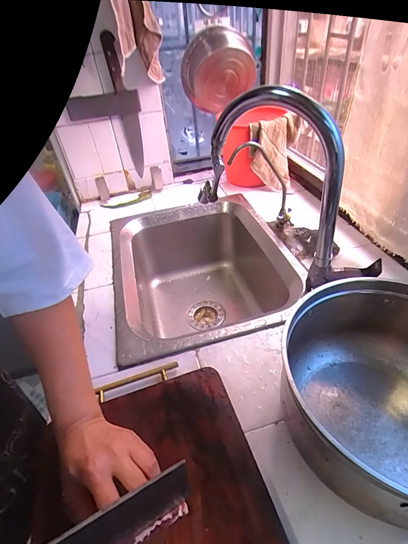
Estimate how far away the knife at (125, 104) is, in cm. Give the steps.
Edge pixels: (102, 30), (142, 175)
Physical size across the line of sight ≈ 42.2 cm
Size in pixels = √((142 - 102)² + (175 - 30)²) = 150 px
Focal length ≈ 300 px
Depth = focal length · physical size / size in pixels = 300 · 42.2 / 150 = 84.4 cm
